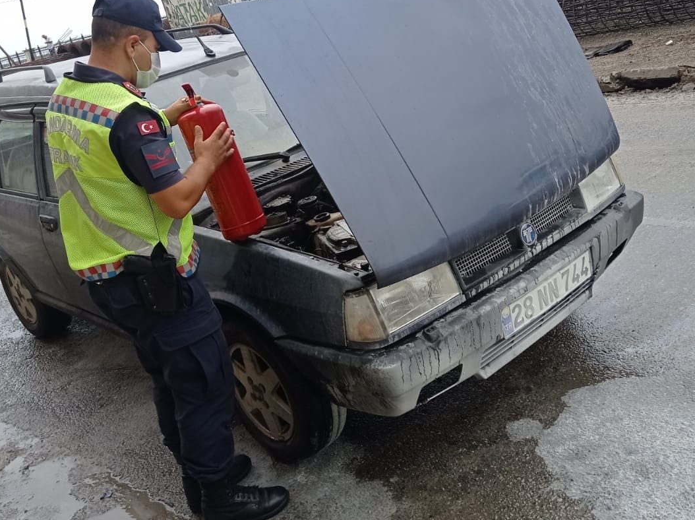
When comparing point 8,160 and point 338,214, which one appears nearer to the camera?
point 338,214

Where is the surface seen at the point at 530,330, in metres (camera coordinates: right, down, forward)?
(0.76, 0.29, 3.26)

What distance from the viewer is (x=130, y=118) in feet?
8.79

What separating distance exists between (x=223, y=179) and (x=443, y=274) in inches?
37.4

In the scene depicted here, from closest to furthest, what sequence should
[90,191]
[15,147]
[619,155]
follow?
[90,191], [15,147], [619,155]

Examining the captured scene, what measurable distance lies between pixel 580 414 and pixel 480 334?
2.30ft

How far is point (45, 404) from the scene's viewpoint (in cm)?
486

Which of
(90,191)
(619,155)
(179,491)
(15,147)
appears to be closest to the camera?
(90,191)

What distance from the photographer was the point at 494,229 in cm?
303

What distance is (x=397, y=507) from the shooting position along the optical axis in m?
3.07

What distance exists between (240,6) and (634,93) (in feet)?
24.6

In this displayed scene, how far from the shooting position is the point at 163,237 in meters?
2.88

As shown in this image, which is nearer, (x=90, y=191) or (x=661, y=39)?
(x=90, y=191)

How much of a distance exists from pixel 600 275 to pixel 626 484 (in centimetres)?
109

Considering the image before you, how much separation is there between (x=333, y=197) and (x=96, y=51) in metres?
1.04

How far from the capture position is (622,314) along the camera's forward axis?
4.10 m

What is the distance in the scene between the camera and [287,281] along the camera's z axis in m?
3.08

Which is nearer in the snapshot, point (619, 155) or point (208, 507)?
point (208, 507)

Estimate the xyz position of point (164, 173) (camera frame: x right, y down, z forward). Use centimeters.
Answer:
(-63, -30, 271)

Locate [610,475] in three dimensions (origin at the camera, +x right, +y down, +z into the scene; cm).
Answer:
(98, 80, 293)

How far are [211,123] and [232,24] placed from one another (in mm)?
399

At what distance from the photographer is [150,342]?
3.01 metres

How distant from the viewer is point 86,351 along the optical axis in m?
5.49
